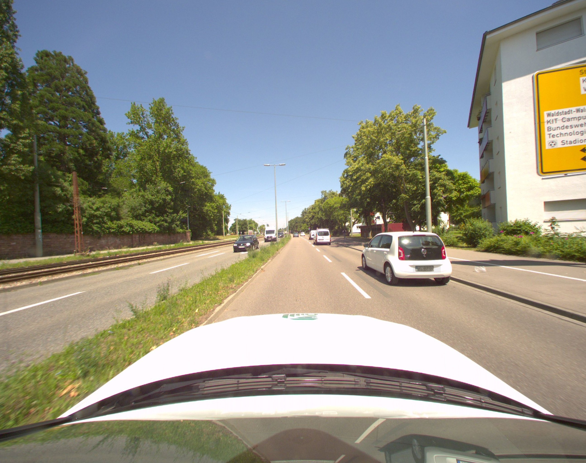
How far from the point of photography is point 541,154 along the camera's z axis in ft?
20.8

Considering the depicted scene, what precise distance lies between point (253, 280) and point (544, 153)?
934cm

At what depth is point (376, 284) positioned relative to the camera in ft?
20.5

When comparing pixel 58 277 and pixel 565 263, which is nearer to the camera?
pixel 565 263

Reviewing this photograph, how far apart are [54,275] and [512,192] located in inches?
1028

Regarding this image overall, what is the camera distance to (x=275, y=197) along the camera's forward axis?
77.2 ft

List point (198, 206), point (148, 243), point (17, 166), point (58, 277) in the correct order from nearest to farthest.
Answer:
point (58, 277) < point (17, 166) < point (148, 243) < point (198, 206)

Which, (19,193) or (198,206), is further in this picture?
(198,206)

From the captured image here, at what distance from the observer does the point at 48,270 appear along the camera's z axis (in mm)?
11941

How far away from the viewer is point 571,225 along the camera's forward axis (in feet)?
43.2

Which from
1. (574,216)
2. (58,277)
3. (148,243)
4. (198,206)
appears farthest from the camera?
(198,206)

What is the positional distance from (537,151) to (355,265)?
6.66m

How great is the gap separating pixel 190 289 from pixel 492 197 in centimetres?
2360

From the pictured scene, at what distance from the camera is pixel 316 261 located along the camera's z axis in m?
11.2

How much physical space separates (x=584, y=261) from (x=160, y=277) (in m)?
15.2

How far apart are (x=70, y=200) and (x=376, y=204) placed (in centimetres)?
3200

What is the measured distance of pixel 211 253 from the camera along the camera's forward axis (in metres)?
19.5

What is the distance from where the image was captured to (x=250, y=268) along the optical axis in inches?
319

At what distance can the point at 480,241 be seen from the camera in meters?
12.9

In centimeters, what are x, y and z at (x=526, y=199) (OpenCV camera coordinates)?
(1491, -196, 1423)

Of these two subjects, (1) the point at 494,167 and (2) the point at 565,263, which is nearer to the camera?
(2) the point at 565,263

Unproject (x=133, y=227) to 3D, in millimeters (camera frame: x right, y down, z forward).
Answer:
(-21906, -339, 29276)

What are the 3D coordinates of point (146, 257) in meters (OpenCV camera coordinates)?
(-12.28, 2.17, 17.86)
